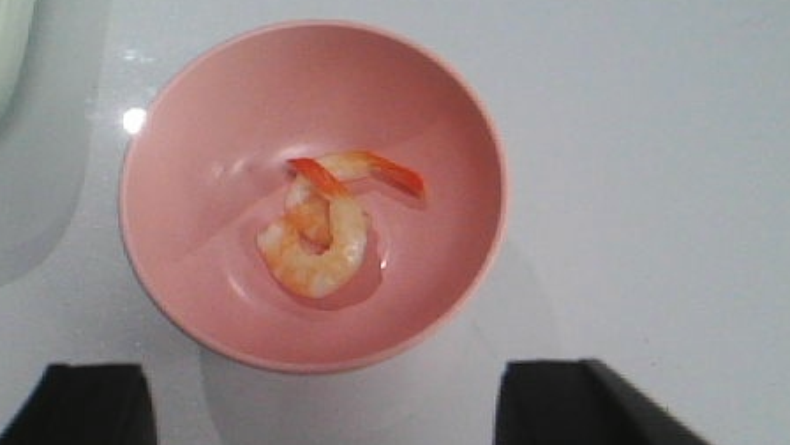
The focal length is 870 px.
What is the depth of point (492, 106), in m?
0.379
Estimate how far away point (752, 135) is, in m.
0.367
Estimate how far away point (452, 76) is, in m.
0.314
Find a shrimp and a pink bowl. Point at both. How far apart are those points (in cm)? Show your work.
Shrimp: at (313, 274), depth ≈ 33.1 cm
Pink bowl: at (284, 90), depth ≈ 34.2 cm
Gap in the image plane ≈ 7.2 cm
Depth gap = 34.2 − 33.1 = 1.1 cm
Total distance = √(gap in the image plane² + depth gap²) = √(7.2² + 1.1²) = 7.3 cm
